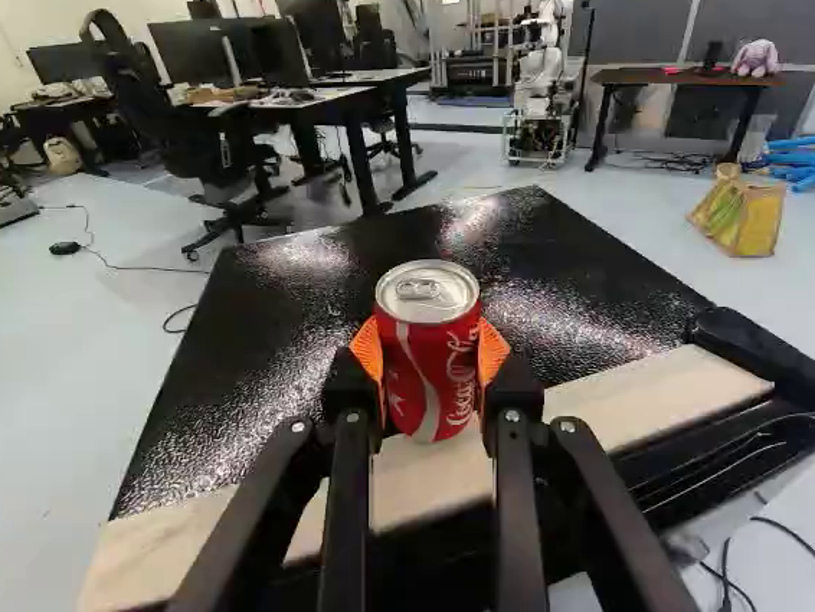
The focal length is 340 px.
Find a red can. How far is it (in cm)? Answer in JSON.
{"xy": [432, 376], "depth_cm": 18.3}
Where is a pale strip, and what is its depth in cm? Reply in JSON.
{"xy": [678, 393], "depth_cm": 23.3}
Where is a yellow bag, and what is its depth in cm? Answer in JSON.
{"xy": [742, 216], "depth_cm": 161.1}
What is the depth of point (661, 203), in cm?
218.0
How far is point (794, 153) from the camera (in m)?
2.333
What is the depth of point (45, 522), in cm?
89.9
